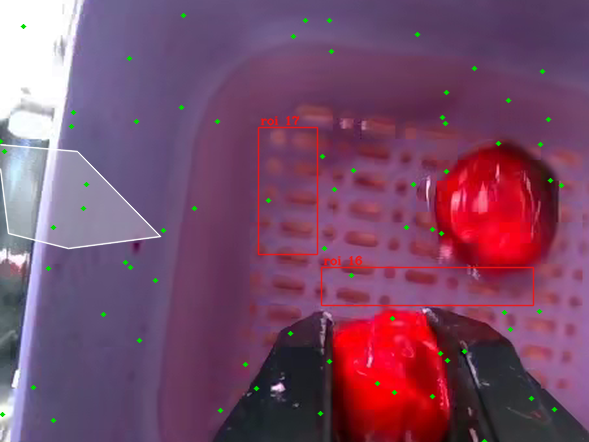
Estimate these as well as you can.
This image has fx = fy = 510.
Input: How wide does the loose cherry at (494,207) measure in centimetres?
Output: 3.5 centimeters
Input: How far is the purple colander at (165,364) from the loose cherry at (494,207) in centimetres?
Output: 9.7 centimeters
